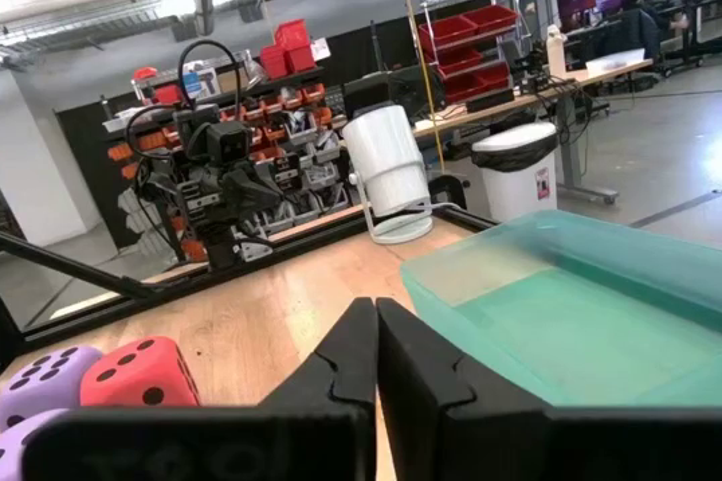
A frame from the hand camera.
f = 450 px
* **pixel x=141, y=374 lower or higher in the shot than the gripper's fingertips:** lower
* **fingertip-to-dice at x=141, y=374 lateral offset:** left by 172 millimetres
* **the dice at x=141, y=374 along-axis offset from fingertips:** 224 millimetres
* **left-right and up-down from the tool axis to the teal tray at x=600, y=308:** right by 247 millimetres and down by 147 millimetres
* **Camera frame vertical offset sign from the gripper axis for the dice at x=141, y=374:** down
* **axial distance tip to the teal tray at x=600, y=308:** 284 millimetres
